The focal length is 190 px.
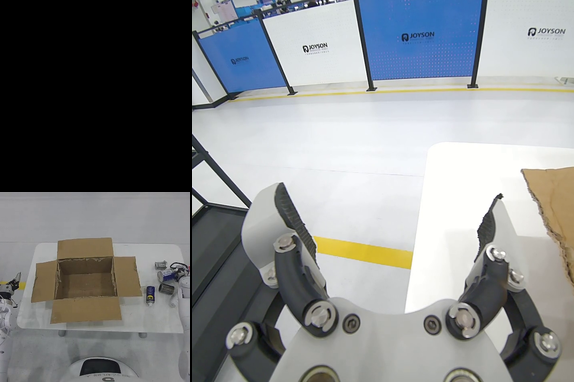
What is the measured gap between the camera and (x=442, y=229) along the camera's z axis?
1.040ft

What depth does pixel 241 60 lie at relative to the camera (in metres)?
2.97

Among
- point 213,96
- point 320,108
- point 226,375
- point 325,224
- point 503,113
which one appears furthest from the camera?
point 213,96

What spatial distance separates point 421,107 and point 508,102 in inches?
37.06

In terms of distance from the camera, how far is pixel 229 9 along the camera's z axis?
3521 mm

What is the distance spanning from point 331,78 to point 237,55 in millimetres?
1623

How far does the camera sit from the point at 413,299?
0.25 m

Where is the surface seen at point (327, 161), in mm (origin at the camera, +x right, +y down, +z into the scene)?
(-482, -259, 1690)

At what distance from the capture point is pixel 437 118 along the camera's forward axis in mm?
1936

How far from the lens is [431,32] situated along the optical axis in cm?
215.0

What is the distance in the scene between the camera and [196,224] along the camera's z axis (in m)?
0.94

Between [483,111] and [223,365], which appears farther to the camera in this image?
[483,111]

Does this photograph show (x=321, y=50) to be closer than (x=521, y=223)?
No

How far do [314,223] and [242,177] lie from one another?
97.8 cm

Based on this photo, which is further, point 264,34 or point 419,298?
point 264,34

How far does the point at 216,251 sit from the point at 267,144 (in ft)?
5.00

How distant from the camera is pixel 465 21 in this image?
1.99m

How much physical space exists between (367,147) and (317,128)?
0.75 meters

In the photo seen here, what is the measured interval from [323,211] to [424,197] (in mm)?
1061

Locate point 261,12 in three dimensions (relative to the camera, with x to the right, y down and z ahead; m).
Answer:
(-1.653, -2.420, 2.434)

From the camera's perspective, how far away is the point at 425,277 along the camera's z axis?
0.27 meters

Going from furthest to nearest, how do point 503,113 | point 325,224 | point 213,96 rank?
1. point 213,96
2. point 503,113
3. point 325,224

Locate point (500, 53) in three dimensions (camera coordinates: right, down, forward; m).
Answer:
(1.382, -1.617, 2.100)
